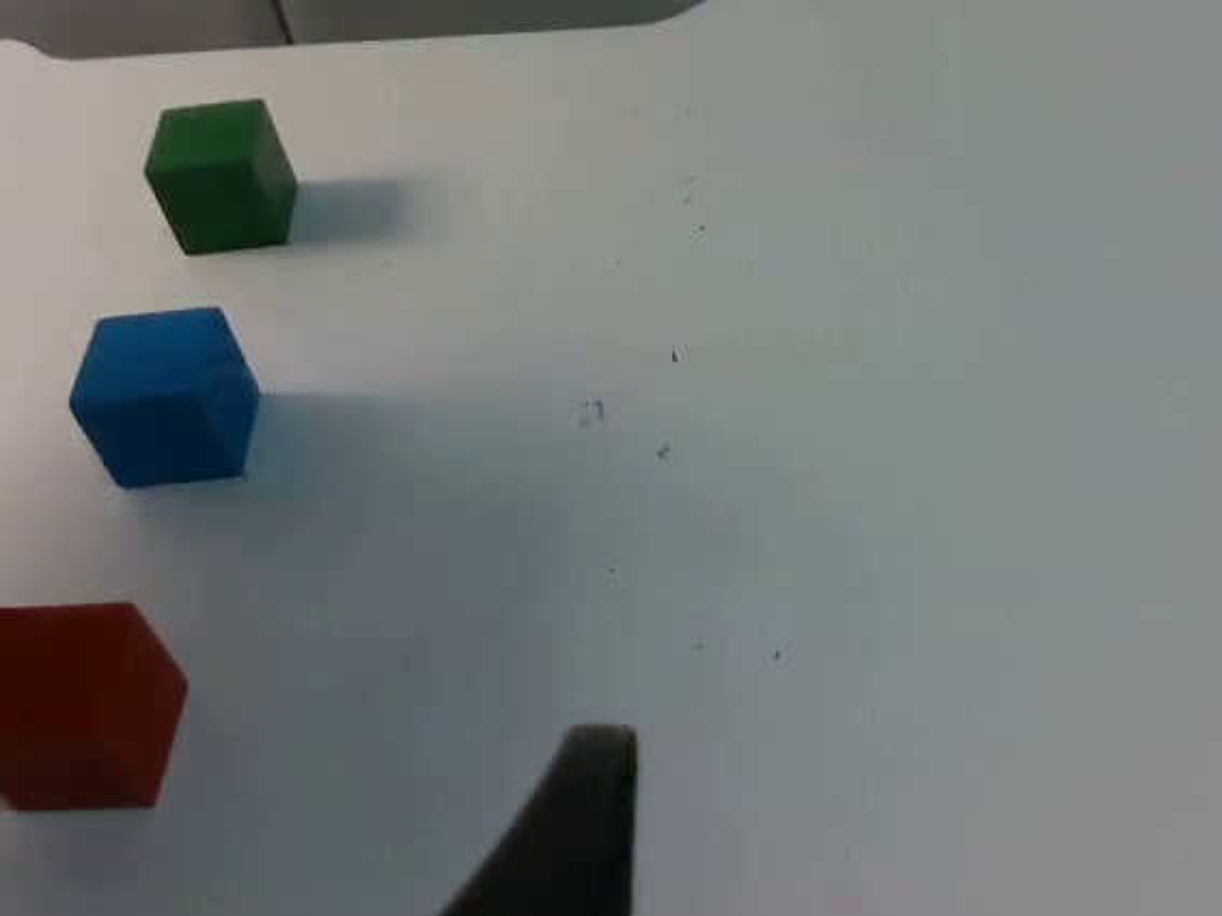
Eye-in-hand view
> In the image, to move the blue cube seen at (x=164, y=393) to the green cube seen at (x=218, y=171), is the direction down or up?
up
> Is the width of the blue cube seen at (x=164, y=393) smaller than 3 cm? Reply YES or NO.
NO
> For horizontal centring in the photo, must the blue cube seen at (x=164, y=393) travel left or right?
right
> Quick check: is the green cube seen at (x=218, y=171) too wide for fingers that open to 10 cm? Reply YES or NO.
NO
